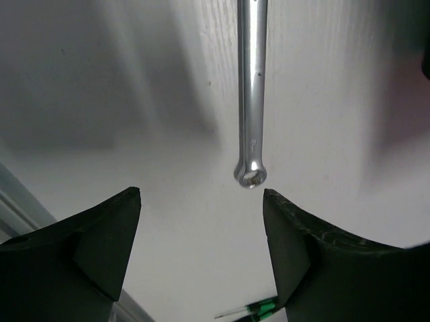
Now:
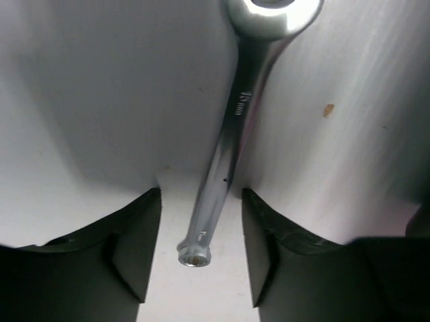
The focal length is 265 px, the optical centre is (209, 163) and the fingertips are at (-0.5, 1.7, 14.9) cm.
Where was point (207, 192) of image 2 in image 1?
[247, 94]
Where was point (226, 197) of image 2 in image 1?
[264, 93]
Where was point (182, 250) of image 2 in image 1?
[240, 172]
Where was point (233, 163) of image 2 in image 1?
[262, 52]
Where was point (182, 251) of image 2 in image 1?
[240, 173]
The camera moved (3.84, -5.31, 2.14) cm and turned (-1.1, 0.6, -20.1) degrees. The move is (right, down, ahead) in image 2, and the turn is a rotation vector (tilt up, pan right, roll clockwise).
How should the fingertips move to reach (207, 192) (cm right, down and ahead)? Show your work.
Match in image 1: (247, 94)
Lens distortion: small
Without the rotation = (247, 94) rotated by (1.1, -0.6, 20.1) degrees = (267, 106)
Shift in y = 106 − 192 = -86 px
Pixels from centre = 106 − 163 = -57 px
Depth = (focal length × move down − pixels from centre × move ahead) ÷ shift = (265 × (-5.31) − (-57) × 2.14) ÷ (-86) = (-1407.15 − (-121.98)) ÷ (-86) = -1285.17 ÷ (-86) = 14.9 cm
Right of the camera = (x − centre x) × depth ÷ focal length = (207 − 209) × 14.9 ÷ 265 = -0.1 cm
Down from the camera = (y − centre y) × depth ÷ focal length = (192 − 163) × 14.9 ÷ 265 = 1.6 cm
Offset = (right, down, depth) − fingertips = (-0.1, 1.6, 14.9) − (-0.5, 1.7, 14.9) = (0.4, -0.1, 0.0) cm
Between the fingers? yes
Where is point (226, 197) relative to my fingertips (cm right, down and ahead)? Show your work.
Match in image 1: (264, 93)
Lens distortion: small
Without the rotation = (264, 93) rotated by (1.1, -0.6, 20.1) degrees = (283, 111)
Shift in y = 111 − 197 = -86 px
Pixels from centre = 111 − 163 = -52 px
Depth = (focal length × move down − pixels from centre × move ahead) ÷ shift = (265 × (-5.31) − (-52) × 2.14) ÷ (-86) = (-1407.15 − (-111.28)) ÷ (-86) = -1295.87 ÷ (-86) = 15.1 cm
Right of the camera = (x − centre x) × depth ÷ focal length = (226 − 209) × 15.1 ÷ 265 = 1.0 cm
Down from the camera = (y − centre y) × depth ÷ focal length = (197 − 163) × 15.1 ÷ 265 = 1.9 cm
Offset = (right, down, depth) − fingertips = (1.0, 1.9, 15.1) − (-0.5, 1.7, 14.9) = (1.5, 0.2, 0.2) cm
Between the fingers? yes
